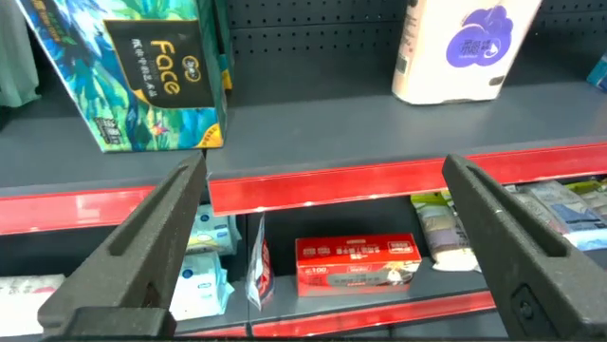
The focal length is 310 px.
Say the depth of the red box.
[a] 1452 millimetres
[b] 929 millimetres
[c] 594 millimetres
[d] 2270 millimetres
c
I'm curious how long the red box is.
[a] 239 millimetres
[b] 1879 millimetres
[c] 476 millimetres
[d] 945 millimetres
a
